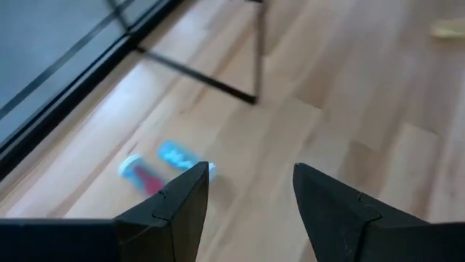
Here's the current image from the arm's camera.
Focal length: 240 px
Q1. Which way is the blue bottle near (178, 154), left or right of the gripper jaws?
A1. From what I can see, left.

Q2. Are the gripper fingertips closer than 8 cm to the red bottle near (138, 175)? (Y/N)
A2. N.

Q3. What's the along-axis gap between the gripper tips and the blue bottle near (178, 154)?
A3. Looks like 0.132 m.

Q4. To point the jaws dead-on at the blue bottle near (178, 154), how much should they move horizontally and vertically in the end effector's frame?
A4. It's 0.070 m to the left and 0.052 m down in the gripper's frame.

